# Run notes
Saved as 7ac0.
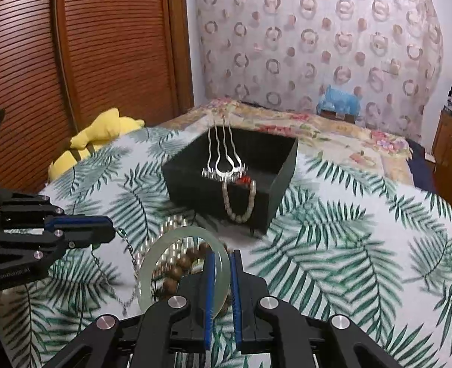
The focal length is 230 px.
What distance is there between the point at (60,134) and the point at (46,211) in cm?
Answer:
Taking depth into account, the point at (60,134) and the point at (46,211) are 92.5 cm apart.
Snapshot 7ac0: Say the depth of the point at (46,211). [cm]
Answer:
The camera depth at the point at (46,211) is 14.9 cm.
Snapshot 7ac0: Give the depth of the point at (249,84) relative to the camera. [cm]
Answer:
From the lens, the point at (249,84) is about 210.1 cm away.
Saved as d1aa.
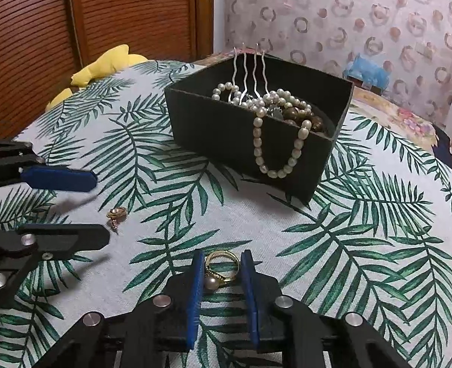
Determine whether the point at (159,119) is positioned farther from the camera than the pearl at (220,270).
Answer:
Yes.
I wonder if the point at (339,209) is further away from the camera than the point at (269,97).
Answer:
No.
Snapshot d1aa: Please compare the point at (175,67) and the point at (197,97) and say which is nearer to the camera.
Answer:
Looking at the point at (175,67) and the point at (197,97), what sits nearer the lens is the point at (197,97).
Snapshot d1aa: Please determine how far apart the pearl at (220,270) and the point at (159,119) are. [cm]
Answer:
Measured point to point, the pearl at (220,270) and the point at (159,119) are 17.9 cm apart.
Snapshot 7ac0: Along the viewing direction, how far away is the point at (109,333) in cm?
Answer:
Looking through the camera, the point at (109,333) is about 5.5 cm away.
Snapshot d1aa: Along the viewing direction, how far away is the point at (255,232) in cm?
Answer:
The depth of the point at (255,232) is 14.4 cm.
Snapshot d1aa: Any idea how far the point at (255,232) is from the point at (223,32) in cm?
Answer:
The distance from the point at (255,232) to the point at (223,32) is 242.5 cm.
